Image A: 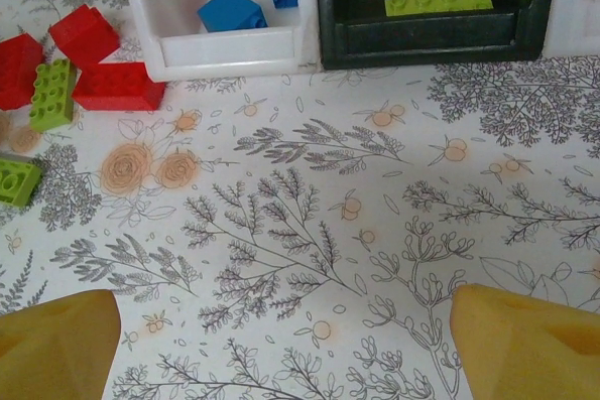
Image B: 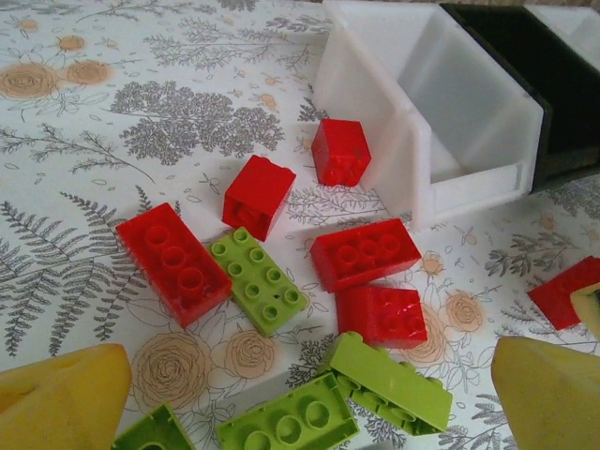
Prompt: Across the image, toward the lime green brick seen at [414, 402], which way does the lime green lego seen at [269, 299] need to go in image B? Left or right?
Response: right

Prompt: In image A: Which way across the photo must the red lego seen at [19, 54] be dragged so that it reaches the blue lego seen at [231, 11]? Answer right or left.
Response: right

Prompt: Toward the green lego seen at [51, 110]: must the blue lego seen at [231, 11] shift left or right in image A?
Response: left

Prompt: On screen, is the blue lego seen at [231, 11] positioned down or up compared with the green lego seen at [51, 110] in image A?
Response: up

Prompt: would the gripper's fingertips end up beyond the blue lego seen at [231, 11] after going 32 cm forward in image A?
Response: yes

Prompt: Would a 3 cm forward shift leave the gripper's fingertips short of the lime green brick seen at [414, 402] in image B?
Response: yes

